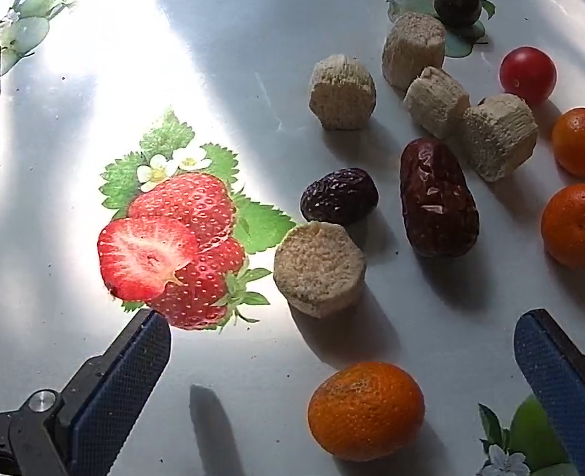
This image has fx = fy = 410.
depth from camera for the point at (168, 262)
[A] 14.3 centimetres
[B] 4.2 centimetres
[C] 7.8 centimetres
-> A
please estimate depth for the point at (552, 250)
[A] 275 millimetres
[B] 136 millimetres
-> B
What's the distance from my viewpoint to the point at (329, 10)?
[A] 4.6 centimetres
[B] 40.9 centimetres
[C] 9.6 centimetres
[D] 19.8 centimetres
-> D
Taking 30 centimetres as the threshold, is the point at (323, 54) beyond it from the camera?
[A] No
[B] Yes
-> A
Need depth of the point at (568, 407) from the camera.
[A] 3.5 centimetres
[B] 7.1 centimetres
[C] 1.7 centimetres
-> B
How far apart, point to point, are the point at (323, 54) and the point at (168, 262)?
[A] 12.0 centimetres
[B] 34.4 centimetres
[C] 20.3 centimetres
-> A
